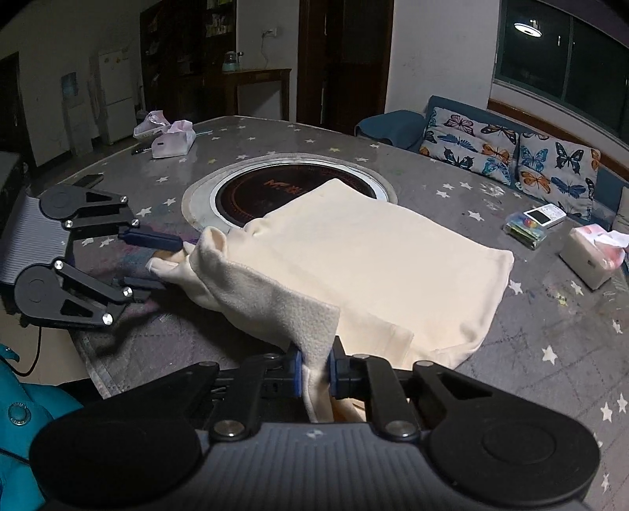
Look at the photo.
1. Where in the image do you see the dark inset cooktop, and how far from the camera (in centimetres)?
(275, 189), 43.6cm
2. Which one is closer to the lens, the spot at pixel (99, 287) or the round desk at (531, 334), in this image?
The spot at pixel (99, 287)
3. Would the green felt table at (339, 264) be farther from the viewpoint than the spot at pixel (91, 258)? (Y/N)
No green felt table in this image
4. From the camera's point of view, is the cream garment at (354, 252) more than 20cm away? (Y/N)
Y
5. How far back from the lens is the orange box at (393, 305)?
Not in the image
